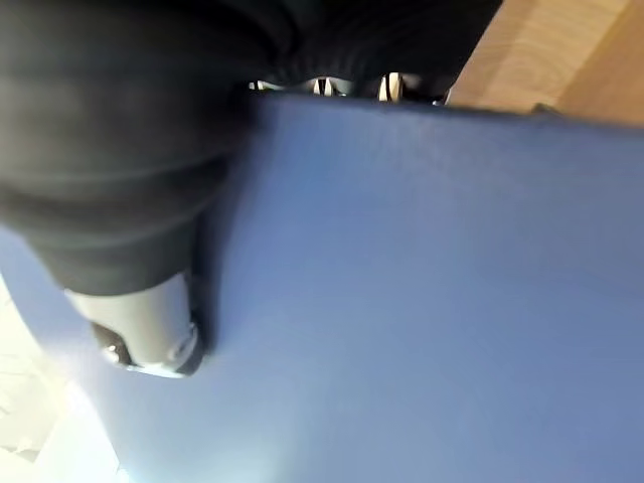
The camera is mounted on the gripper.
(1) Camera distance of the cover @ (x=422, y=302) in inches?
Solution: 2.7 inches
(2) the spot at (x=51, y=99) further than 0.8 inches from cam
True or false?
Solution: True
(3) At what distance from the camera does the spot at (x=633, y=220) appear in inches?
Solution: 1.8 inches
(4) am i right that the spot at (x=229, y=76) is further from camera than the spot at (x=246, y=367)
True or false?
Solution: False
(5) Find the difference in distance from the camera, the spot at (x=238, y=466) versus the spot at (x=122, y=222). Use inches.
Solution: 2.0 inches
